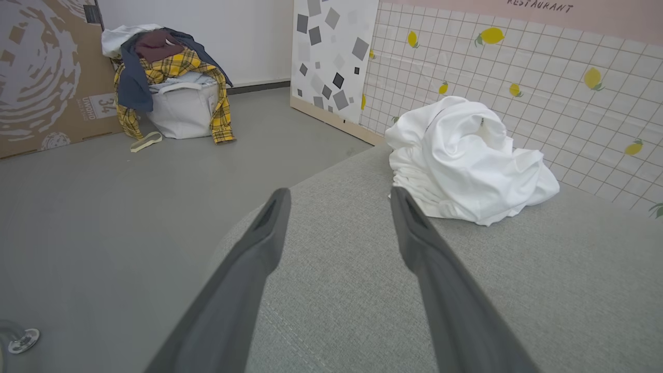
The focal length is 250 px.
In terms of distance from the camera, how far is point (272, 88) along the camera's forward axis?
1911 millimetres

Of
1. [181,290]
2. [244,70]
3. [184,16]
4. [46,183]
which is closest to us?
[181,290]

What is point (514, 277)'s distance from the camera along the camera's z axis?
0.797 ft

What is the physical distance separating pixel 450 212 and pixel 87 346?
2.363 feet

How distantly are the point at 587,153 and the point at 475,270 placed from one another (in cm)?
79.7

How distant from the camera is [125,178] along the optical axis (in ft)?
3.020

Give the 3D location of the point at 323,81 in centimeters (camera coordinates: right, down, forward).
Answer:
(-2.7, -49.8, 132.5)

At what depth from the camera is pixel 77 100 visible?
3.331 ft

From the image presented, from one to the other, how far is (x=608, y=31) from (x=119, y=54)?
1.573m

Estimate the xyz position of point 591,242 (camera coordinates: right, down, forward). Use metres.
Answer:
(0.316, 0.079, 0.291)

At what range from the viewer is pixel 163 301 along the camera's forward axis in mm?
576

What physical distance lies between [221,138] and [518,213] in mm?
1095

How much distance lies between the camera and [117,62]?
3.349ft

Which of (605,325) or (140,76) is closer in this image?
(605,325)

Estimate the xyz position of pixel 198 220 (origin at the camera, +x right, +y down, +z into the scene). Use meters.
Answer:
(-0.400, 0.134, 0.785)

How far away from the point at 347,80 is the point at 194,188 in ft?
2.699

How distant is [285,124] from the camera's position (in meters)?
1.411

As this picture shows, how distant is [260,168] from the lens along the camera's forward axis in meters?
1.041

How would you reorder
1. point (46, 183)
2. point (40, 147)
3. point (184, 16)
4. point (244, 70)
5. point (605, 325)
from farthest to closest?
point (244, 70)
point (184, 16)
point (40, 147)
point (46, 183)
point (605, 325)

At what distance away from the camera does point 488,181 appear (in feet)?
0.862

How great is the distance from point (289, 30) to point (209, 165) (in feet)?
3.916

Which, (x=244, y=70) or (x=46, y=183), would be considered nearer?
(x=46, y=183)

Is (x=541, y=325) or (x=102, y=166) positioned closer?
(x=541, y=325)
